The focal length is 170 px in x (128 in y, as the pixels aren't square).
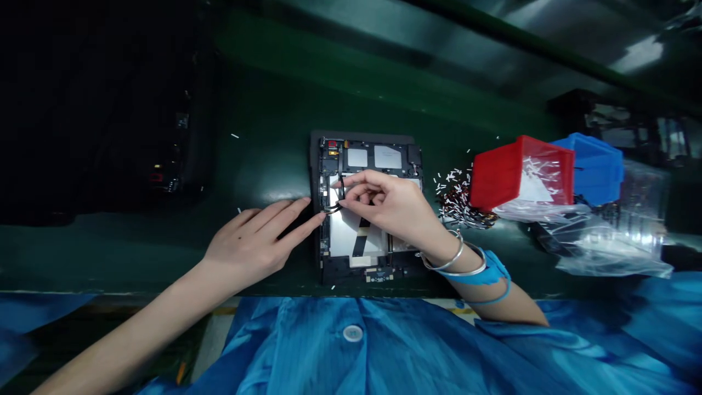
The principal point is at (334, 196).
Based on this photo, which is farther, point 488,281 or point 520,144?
point 520,144

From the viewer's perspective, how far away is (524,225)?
1.053ft

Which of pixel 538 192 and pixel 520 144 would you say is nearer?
pixel 520 144

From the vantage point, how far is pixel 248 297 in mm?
312

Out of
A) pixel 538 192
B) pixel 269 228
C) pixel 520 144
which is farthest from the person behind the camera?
pixel 538 192

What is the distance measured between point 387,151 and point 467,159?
175mm

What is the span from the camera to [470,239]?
291 mm

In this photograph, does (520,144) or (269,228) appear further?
(520,144)

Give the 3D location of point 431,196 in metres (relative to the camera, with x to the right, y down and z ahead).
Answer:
(0.156, 0.000, 0.274)

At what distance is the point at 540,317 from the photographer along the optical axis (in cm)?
19.1

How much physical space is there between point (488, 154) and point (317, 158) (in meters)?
0.278

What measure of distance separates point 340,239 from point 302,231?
5.9cm

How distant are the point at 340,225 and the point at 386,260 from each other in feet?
0.276

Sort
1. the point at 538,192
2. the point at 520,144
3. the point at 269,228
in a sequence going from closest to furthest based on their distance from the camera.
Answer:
1. the point at 269,228
2. the point at 520,144
3. the point at 538,192

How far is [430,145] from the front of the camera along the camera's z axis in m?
0.287

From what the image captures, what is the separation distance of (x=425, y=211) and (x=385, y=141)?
147 millimetres

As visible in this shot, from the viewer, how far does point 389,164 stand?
23.6 cm

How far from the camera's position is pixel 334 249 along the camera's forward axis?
8.11 inches

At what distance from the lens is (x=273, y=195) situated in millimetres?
233

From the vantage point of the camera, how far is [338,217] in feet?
0.695

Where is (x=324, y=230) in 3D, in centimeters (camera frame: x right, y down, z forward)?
(-1.2, 5.6, 20.7)

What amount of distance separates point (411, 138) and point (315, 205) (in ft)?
0.627

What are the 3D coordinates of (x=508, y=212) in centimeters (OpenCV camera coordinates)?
(25.0, 3.2, 24.6)
